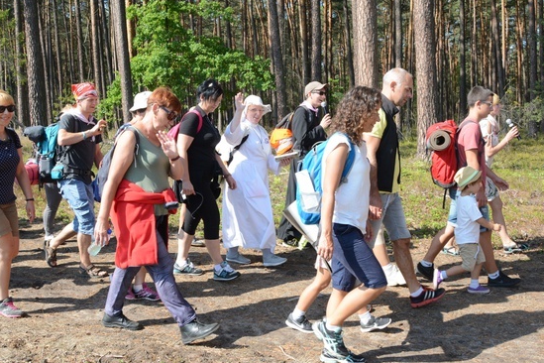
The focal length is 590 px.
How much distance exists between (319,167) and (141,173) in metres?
1.31

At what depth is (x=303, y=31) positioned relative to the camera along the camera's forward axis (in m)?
25.7

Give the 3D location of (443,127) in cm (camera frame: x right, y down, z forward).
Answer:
(161, -51, 553)

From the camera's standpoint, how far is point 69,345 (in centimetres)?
422

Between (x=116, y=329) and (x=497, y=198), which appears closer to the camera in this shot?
(x=116, y=329)

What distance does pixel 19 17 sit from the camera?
25522 millimetres

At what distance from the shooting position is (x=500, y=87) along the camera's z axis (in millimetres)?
27959

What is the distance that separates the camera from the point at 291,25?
38302 mm

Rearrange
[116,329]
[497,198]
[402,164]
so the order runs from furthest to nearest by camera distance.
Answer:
[402,164] → [497,198] → [116,329]

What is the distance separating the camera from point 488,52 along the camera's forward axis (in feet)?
143

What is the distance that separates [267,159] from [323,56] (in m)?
30.0

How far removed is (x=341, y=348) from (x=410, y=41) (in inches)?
1357

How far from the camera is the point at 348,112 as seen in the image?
387cm

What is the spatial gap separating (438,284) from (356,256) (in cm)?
202

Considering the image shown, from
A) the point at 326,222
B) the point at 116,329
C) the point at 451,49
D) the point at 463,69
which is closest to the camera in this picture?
the point at 326,222

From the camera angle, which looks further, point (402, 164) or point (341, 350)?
point (402, 164)

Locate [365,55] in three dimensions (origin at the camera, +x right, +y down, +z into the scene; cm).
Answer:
(177, -240, 1109)

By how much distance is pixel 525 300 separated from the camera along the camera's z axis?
5552 mm

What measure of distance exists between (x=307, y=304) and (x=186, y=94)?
15617 mm

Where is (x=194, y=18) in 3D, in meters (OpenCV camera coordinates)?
(-5.26, -11.09, 39.41)

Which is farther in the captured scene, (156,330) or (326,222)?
(156,330)

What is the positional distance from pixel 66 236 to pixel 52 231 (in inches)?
36.2

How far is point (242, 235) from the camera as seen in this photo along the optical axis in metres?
6.38
